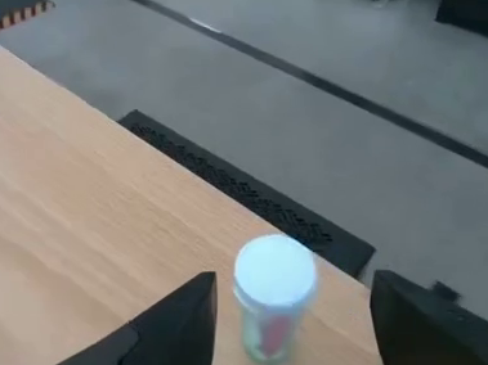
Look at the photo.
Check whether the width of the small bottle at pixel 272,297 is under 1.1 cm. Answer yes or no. no
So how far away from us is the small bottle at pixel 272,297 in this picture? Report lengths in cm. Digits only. 13.1
